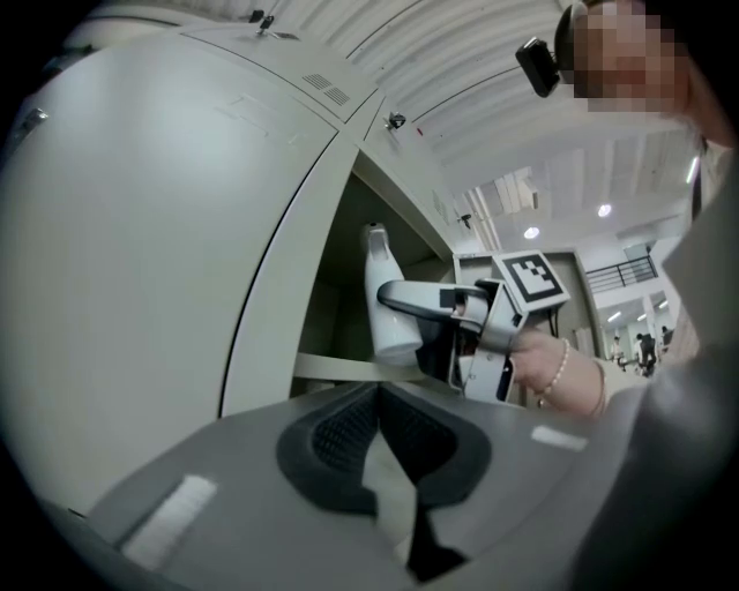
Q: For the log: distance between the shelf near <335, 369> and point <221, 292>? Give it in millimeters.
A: 116 mm
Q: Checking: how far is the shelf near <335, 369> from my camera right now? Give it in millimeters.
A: 149 mm
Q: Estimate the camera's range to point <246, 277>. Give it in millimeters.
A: 71 mm
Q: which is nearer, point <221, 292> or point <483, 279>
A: point <221, 292>
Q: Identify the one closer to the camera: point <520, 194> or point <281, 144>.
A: point <281, 144>
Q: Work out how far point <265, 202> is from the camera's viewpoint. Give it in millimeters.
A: 82 mm
